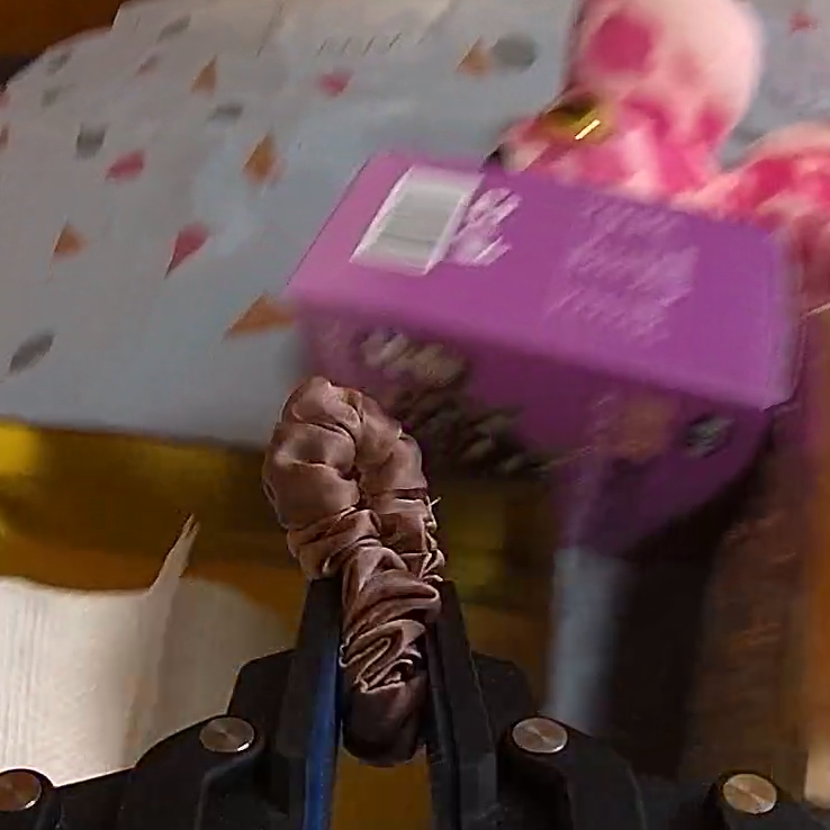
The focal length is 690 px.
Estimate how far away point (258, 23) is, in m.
0.47
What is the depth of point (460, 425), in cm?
17.9
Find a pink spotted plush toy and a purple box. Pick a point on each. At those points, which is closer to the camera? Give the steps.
Pink spotted plush toy: pixel (634, 136), depth ≈ 20.0 cm
Purple box: pixel (604, 344), depth ≈ 14.1 cm
Compare the depths: 14.1 < 20.0
Closer: purple box
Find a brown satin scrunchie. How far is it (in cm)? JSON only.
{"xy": [341, 471], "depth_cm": 12.1}
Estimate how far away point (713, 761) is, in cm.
13.5
